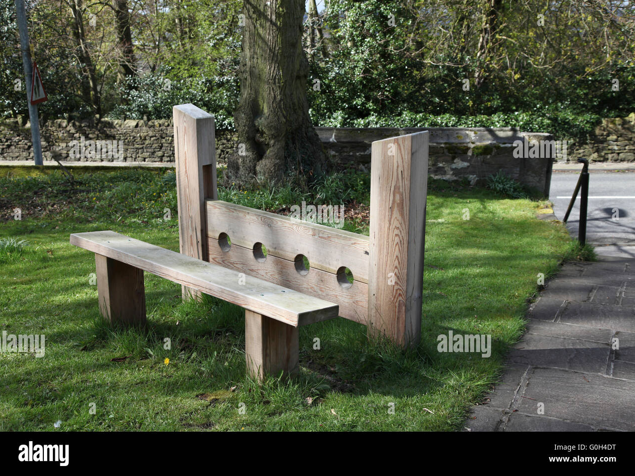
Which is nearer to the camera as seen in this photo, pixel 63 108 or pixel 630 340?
pixel 630 340

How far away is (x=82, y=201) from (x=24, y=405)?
6064 mm

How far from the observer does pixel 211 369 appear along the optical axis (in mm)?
3478

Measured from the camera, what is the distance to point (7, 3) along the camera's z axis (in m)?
17.2

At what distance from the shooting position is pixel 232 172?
852 cm

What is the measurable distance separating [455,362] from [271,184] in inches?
201

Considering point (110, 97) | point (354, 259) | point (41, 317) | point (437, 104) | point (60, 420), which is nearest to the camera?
point (60, 420)

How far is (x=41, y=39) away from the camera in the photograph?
1718 centimetres

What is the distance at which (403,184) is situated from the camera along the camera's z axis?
3.23 m

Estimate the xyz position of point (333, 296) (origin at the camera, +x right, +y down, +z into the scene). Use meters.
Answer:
(0.11, 0.40, 3.80)

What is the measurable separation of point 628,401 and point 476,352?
92cm

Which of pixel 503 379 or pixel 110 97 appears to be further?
pixel 110 97

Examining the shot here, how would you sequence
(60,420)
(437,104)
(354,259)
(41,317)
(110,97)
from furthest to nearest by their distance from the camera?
1. (110,97)
2. (437,104)
3. (41,317)
4. (354,259)
5. (60,420)

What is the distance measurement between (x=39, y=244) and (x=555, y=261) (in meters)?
5.91

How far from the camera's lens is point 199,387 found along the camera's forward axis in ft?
10.9

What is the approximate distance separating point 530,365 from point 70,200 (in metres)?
7.35

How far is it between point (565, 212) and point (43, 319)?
318 inches

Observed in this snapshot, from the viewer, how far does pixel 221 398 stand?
318 centimetres

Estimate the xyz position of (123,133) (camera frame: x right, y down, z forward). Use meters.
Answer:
(-5.88, -3.18, 16.79)

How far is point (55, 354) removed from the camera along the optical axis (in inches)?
146

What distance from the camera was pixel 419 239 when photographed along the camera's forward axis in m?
3.34

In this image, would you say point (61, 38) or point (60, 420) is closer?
point (60, 420)

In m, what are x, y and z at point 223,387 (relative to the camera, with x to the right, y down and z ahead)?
(-0.56, 0.89, 3.30)
